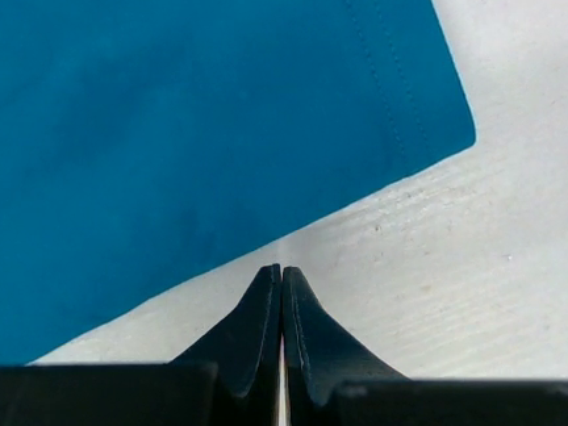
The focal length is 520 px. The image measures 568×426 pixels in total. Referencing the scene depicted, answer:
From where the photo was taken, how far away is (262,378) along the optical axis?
2.93 inches

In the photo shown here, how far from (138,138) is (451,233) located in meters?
0.100

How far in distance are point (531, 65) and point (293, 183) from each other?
0.077m

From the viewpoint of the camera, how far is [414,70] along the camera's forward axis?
0.145 metres

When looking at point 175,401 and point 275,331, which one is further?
point 275,331

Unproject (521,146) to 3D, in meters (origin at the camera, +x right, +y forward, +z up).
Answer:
(0.072, 0.156, 0.020)

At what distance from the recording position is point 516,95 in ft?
0.495

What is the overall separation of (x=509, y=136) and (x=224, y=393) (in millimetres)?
140

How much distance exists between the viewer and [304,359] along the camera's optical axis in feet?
0.266

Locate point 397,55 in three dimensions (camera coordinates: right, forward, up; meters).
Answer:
(0.032, 0.145, 0.044)

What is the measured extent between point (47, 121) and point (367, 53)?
0.304 ft

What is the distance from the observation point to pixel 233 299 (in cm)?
16.7

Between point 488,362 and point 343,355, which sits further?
point 488,362

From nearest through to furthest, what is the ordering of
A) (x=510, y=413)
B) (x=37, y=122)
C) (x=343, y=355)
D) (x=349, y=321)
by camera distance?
1. (x=510, y=413)
2. (x=343, y=355)
3. (x=37, y=122)
4. (x=349, y=321)

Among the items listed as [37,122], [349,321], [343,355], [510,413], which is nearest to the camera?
[510,413]

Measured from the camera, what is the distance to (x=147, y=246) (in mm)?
160

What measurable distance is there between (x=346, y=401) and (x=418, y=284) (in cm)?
14.2

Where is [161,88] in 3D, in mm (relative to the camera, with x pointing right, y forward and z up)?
(-35, 146, 35)

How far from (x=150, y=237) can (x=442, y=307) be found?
0.097m

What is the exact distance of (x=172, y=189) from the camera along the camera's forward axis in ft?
0.507

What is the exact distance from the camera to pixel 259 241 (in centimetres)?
16.1

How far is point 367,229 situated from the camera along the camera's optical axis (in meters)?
0.162

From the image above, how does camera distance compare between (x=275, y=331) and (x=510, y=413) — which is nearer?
(x=510, y=413)
